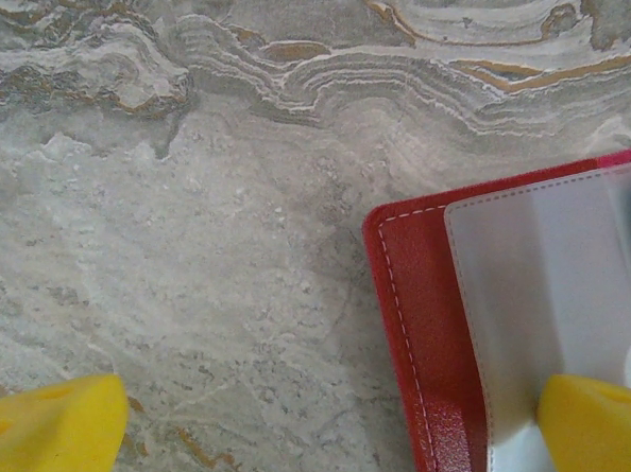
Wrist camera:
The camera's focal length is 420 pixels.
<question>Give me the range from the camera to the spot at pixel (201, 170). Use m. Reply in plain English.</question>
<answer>Depth: 0.105 meters.</answer>
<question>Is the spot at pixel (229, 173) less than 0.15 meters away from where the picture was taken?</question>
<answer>yes</answer>
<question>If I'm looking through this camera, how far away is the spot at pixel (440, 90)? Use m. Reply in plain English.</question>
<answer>The camera is 0.102 meters from the spot at pixel (440, 90).</answer>
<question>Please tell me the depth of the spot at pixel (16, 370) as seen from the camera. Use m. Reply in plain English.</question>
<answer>Its depth is about 0.106 meters.</answer>
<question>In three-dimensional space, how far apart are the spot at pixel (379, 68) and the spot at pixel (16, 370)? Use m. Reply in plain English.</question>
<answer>roughly 0.119 meters</answer>
